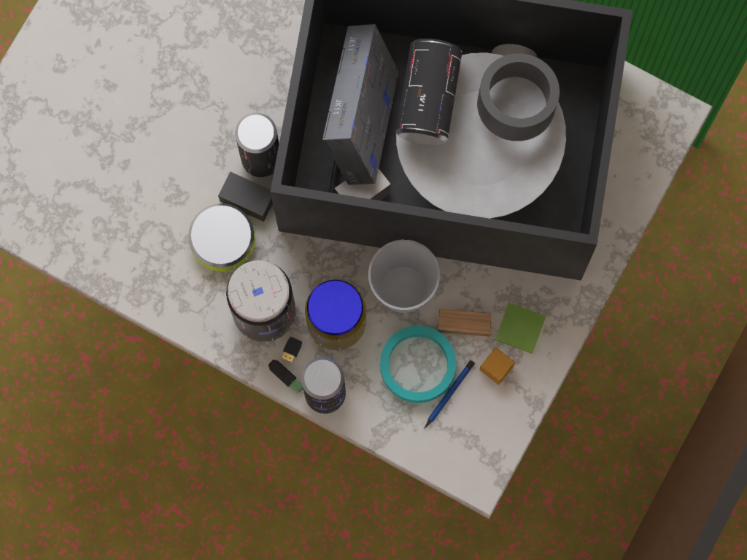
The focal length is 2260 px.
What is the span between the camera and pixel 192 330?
2925 millimetres

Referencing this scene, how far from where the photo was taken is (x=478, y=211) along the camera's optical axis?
284.3 centimetres

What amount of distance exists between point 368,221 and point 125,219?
353mm

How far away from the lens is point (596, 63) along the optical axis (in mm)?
2979

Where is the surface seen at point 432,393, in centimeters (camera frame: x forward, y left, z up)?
(288.3, -7.5, -14.5)

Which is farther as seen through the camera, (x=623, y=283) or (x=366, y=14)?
(x=623, y=283)

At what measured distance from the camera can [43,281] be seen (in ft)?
12.010

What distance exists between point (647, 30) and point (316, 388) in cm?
87.2

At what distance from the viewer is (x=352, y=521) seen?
3582mm

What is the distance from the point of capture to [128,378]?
3629 mm

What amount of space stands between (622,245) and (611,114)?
251 mm

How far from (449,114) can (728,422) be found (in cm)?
54.3

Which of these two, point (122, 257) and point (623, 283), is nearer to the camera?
point (122, 257)

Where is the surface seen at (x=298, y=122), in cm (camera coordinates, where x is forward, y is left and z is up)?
(285.2, 9.4, 20.0)

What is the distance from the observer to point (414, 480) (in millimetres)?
3595

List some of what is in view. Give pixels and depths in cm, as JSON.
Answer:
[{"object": "cube", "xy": [497, 366], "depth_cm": 288.2}]

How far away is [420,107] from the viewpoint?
2.797 meters
